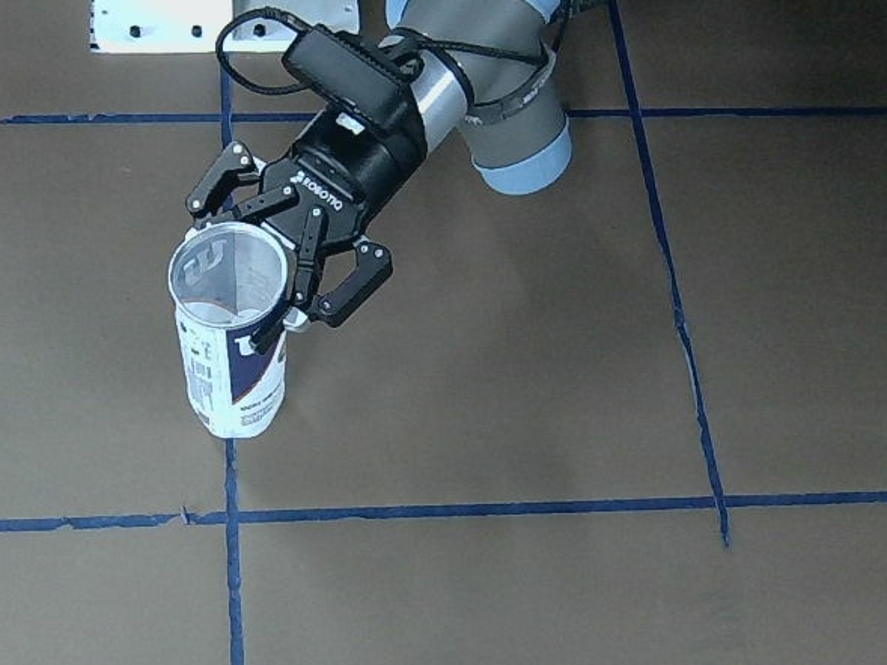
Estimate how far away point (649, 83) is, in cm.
103.7
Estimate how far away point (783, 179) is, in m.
1.000
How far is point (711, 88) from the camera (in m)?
1.037
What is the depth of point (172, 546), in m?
0.820
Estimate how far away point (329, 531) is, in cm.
83.3
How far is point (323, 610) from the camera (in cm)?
80.7
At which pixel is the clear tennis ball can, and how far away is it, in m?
(228, 277), 0.738 m
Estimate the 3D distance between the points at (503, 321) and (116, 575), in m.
0.399
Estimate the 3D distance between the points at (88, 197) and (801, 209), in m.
0.669
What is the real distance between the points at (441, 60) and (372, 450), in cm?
32.4
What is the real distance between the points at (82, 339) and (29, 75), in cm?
29.8
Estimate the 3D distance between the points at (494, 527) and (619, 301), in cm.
24.5
